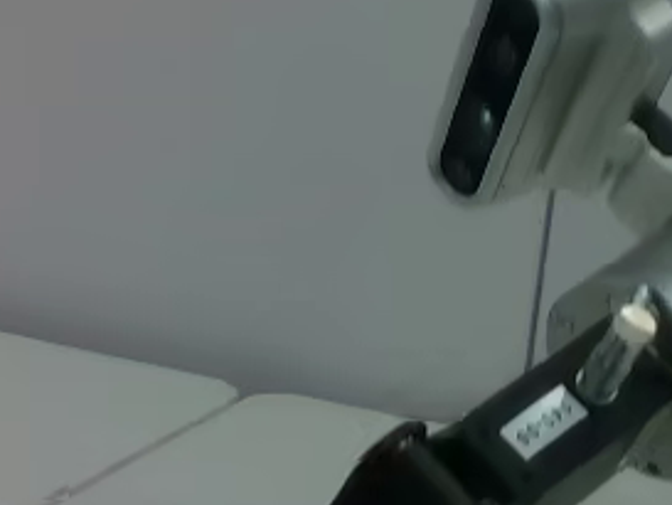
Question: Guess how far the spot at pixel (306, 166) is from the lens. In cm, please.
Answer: 91.2cm

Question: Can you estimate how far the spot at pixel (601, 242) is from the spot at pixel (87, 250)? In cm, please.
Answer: 33.0cm

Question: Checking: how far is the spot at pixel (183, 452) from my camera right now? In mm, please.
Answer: 793mm

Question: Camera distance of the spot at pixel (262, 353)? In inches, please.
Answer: 37.1in

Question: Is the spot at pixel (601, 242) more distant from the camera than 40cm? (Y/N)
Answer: Y

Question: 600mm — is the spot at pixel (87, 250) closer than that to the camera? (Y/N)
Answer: N

